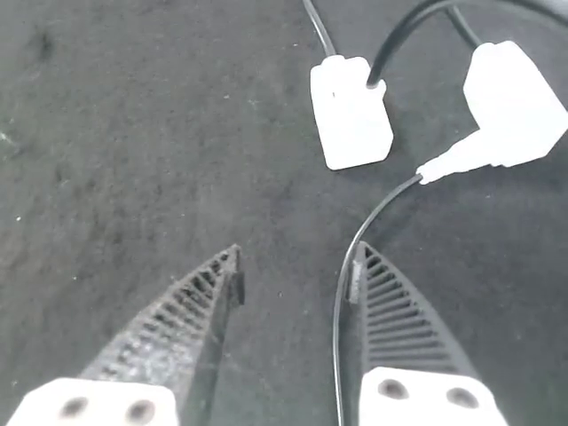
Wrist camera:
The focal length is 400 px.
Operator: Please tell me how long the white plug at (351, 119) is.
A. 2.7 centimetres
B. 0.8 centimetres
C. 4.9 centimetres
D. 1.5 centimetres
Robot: C
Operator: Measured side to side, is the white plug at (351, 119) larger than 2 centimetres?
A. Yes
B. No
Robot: A
